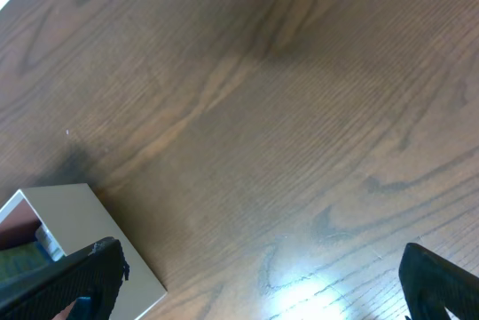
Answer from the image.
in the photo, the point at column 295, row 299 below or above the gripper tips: below
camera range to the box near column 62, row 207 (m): 0.34
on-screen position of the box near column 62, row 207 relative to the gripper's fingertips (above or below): above
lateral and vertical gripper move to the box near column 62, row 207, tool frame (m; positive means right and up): -0.23, -0.12
